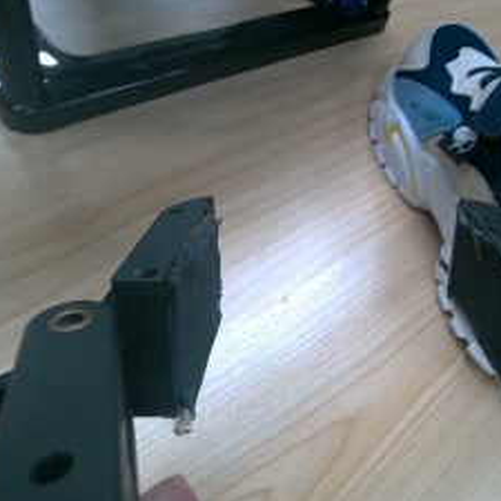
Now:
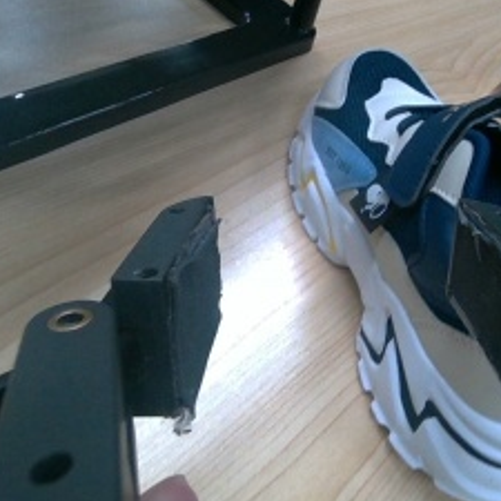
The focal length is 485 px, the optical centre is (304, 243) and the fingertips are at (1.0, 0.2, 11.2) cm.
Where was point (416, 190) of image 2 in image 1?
out of view
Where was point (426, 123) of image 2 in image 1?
out of view
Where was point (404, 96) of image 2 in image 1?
[481, 61]
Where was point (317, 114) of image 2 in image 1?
[399, 76]
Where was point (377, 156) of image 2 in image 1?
[462, 105]
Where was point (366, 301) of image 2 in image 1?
[445, 234]
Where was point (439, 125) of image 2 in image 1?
out of view
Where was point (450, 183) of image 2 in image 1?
out of view
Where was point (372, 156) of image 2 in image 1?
[458, 105]
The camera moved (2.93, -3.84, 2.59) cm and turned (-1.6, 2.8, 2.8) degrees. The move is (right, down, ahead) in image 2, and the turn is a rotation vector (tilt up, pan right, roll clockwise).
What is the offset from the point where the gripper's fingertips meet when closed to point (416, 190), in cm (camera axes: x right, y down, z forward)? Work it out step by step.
In image 1: out of view, so can't triangulate
Estimated depth ≈ 16.5 cm
Right of the camera = (x − centre x) × depth ÷ focal length = (416 − 304) × 16.5 ÷ 485 = 3.8 cm
Down from the camera = (y − centre y) × depth ÷ focal length = (190 − 243) × 16.5 ÷ 485 = -1.8 cm
From the fingertips = (right, down, depth) − fingertips = (3.8, -1.8, 16.5) − (1.0, 0.2, 11.2) = (2.8, -2.0, 5.3) cm
Between the fingers? no
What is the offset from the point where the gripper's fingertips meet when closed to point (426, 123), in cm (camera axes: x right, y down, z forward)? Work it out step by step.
In image 1: out of view, so can't triangulate
Estimated depth ≈ 18.4 cm
Right of the camera = (x − centre x) × depth ÷ focal length = (426 − 304) × 18.4 ÷ 485 = 4.6 cm
Down from the camera = (y − centre y) × depth ÷ focal length = (123 − 243) × 18.4 ÷ 485 = -4.6 cm
From the fingertips = (right, down, depth) − fingertips = (4.6, -4.6, 18.4) − (1.0, 0.2, 11.2) = (3.6, -4.8, 7.2) cm
Between the fingers? no
